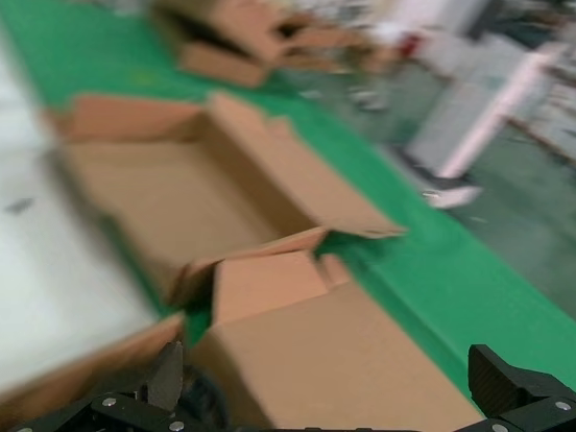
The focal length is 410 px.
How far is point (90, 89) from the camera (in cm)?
55.9
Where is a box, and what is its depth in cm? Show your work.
Pixel: (202, 53)
Endpoints: (160, 33), (265, 80)
Size in pixels = √((265 − 160)² + (80 − 33)²) = 115 px
True size ≈ 22.7 cm
Depth = focal length × true size ÷ size in pixels = 410 × 22.7 ÷ 115 = 80.9 cm
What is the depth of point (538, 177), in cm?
489.9
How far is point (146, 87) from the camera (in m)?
0.64
